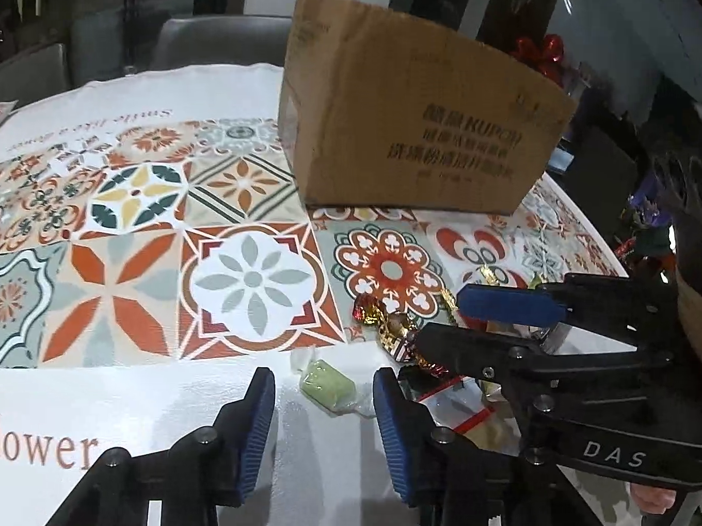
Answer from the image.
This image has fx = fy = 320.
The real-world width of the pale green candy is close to 1.9 cm.
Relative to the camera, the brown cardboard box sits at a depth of 17.2 cm.
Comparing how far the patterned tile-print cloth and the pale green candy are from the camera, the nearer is the pale green candy.
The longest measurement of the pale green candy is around 2.7 cm.
